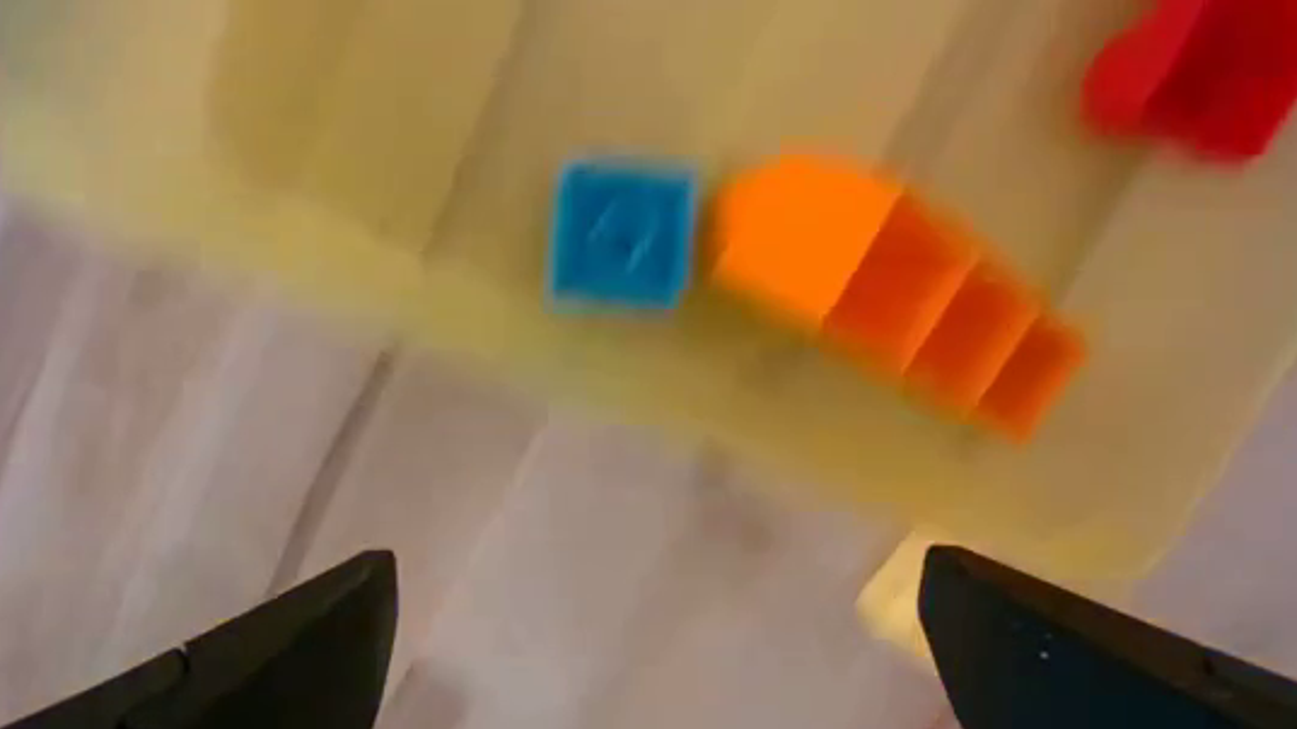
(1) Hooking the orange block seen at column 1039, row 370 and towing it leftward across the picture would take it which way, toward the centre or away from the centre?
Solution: Toward the centre.
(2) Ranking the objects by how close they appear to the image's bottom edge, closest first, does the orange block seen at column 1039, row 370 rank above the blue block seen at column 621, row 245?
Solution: Yes.
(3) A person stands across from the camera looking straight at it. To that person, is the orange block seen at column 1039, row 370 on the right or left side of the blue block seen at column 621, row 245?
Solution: Left.
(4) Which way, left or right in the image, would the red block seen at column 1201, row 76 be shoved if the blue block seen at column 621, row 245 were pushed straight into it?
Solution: Right.
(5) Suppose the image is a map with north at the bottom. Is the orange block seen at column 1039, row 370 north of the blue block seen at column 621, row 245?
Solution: Yes.
